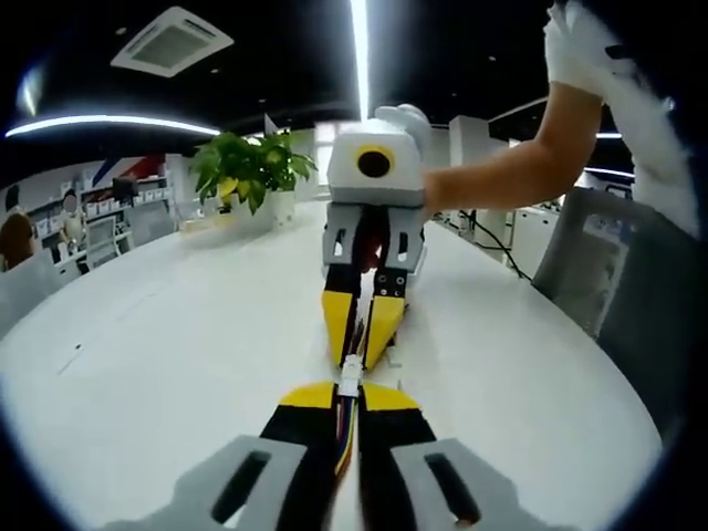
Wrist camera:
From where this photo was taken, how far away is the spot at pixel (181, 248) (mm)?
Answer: 555
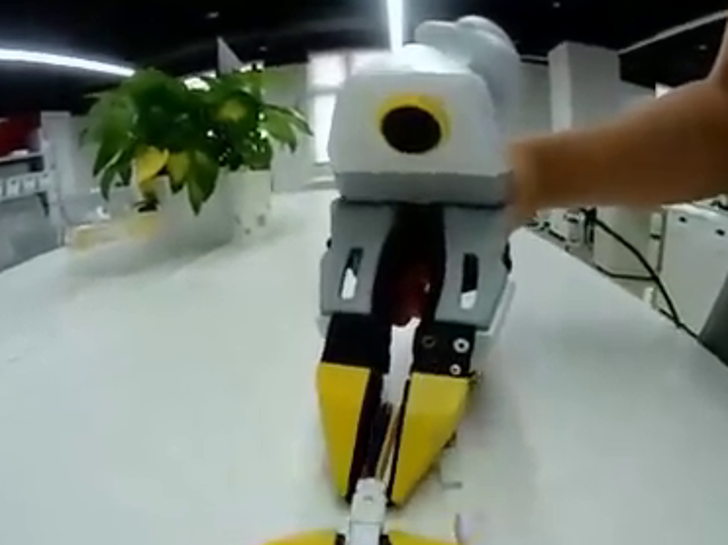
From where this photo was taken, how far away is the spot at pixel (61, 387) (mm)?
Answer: 217
